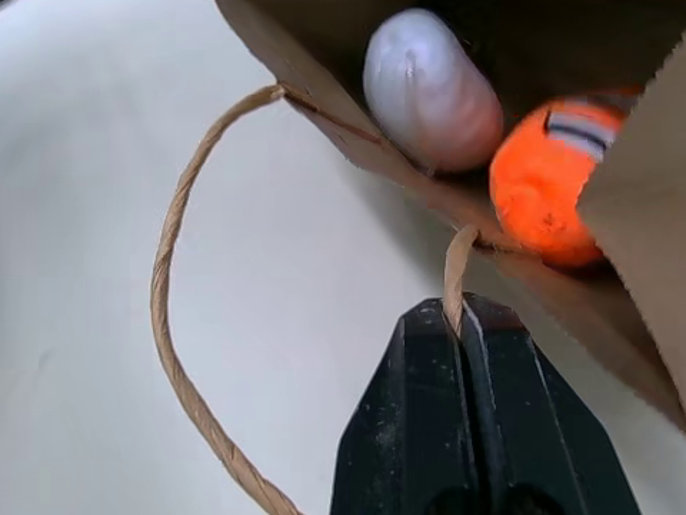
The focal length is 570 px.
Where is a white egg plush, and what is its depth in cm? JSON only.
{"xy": [430, 100], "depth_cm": 19.7}
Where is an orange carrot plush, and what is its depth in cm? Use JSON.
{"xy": [542, 168], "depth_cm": 18.0}
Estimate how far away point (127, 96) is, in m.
0.31
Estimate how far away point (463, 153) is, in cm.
21.1
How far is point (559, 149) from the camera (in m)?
0.18
